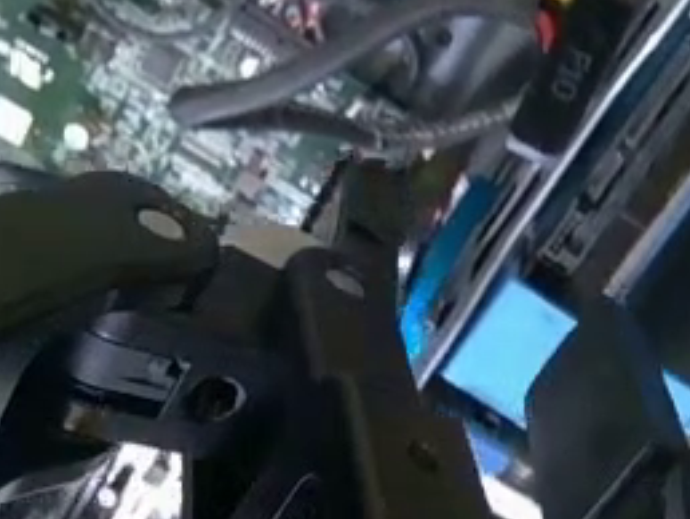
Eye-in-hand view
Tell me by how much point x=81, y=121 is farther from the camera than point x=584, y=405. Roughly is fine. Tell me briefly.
Something like 22 cm.
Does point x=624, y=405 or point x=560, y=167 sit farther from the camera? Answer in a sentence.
I'd go with point x=560, y=167.
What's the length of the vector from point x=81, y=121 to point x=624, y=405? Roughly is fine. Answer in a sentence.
It's about 27 cm.
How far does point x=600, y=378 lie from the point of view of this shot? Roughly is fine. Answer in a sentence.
It's roughly 14 cm from the lens.
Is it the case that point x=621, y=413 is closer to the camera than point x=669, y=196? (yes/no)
Yes
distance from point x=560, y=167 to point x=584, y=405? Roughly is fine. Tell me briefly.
Best guess: 8 cm.
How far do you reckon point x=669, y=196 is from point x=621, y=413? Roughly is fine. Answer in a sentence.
That's roughly 8 cm.
